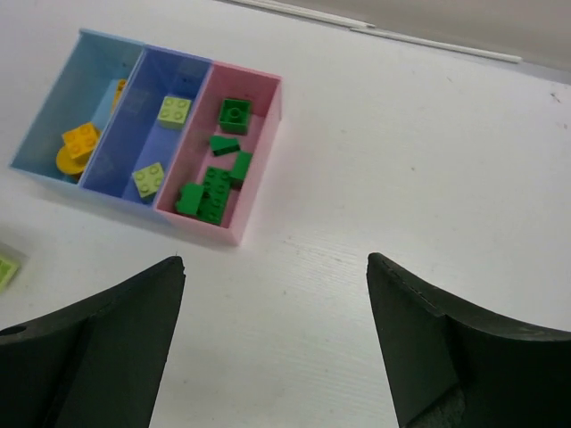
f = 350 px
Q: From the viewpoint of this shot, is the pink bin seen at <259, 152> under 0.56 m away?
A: Yes
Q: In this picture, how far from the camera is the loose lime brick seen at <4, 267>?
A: 0.354 m
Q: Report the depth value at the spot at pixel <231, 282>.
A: 0.372 m
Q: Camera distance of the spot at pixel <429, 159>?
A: 0.412 m
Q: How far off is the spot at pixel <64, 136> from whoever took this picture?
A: 0.355 m
